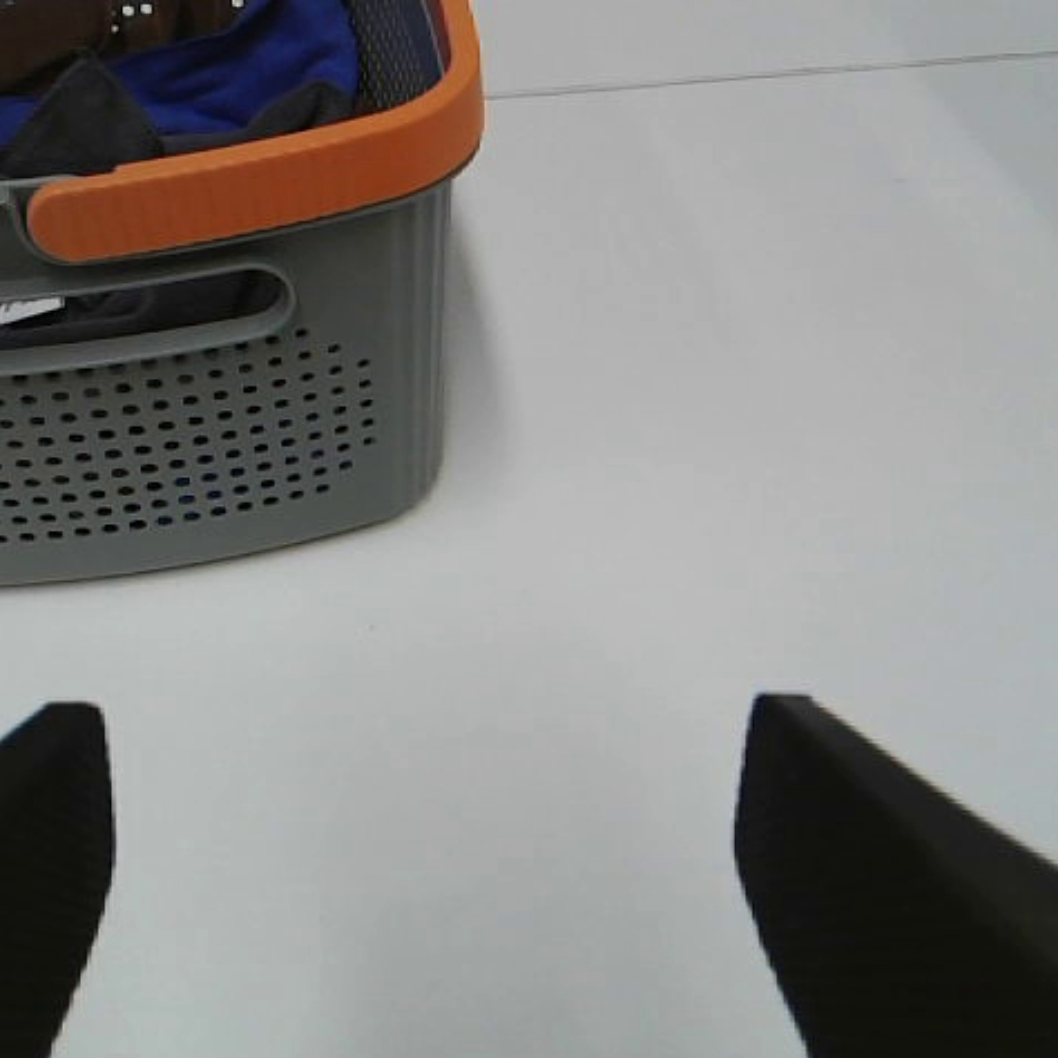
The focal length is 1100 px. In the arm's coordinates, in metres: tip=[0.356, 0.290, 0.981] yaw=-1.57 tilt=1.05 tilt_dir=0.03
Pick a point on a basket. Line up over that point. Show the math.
Basket: pixel (161, 447)
Where the gripper would land: below the image
Offset right in the image ≈ -0.097 m
Offset up in the image ≈ 0.210 m
Image right, in the arm's axes = (cos(yaw), sin(yaw)) = (cos(-1.57), sin(-1.57)) = (0.001, -1.000)
Image up, in the arm's axes = (-sin(yaw), cos(yaw)) = (1.000, 0.001)
Move = offset right * image right + offset up * image up = -0.097 * (0.001, -1.000) + 0.210 * (1.000, 0.001) = (0.210, 0.097) m
New position = tip + move = (0.356, 0.290) + (0.210, 0.097) = (0.566, 0.387) m
Length of the move = sqrt(0.210^2 + 0.097^2) = 0.231 m
Lined up to begin with (within 0.02 m)? 0.231 >= 0.02, so no
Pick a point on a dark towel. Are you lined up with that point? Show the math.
Dark towel: pixel (88, 117)
Where the gripper would land: below the image
Offset right in the image ≈ -0.146 m
Offset up in the image ≈ 0.371 m
Image right, in the arm's axes = (cos(yaw), sin(yaw)) = (cos(-1.57), sin(-1.57)) = (0.001, -1.000)
Image up, in the arm's axes = (-sin(yaw), cos(yaw)) = (1.000, 0.001)
Move = offset right * image right + offset up * image up = -0.146 * (0.001, -1.000) + 0.371 * (1.000, 0.001) = (0.371, 0.146) m
New position = tip + move = (0.356, 0.290) + (0.371, 0.146) = (0.727, 0.436) m
Length of the move = sqrt(0.371^2 + 0.146^2) = 0.399 m
Lined up (within 0.02 m)? 0.399 >= 0.02, so no
